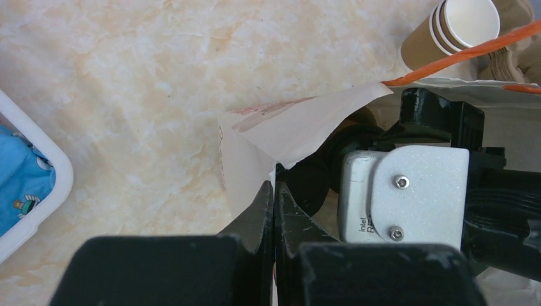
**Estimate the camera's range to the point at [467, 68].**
~19.7 in

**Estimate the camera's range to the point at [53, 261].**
~13.3 in

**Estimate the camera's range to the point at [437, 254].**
~1.3 in

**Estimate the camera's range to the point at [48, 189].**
~13.0 in

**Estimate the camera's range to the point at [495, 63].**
~17.9 in

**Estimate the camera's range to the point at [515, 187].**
~5.5 in

